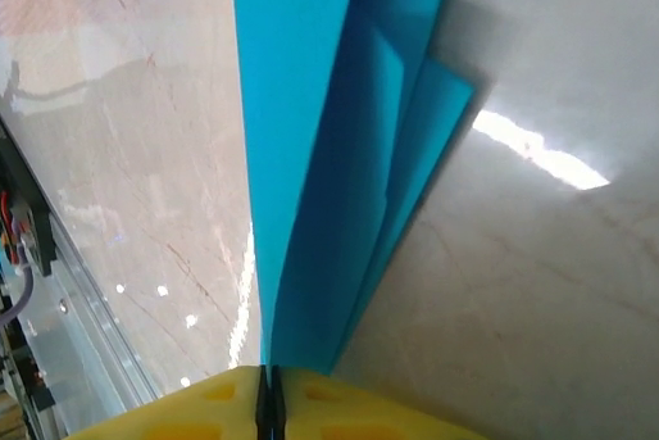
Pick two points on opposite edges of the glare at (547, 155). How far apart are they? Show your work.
Real span ≈ 1.4 cm
Opposite edges: (478, 114), (599, 186)
Span in pixels = √((599 − 478)² + (186 − 114)²) = 141 px
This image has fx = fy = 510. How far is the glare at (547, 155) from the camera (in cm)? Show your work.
Depth = focal length × real span ÷ span in pixels = 510 × 1.4 ÷ 141 = 5.1 cm
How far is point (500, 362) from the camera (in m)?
0.062
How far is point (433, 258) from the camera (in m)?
0.066
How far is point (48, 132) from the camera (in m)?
0.242
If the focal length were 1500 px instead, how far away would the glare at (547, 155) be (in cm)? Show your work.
Depth = focal length × real span ÷ span in pixels = 1500 × 1.4 ÷ 141 = 14.9 cm
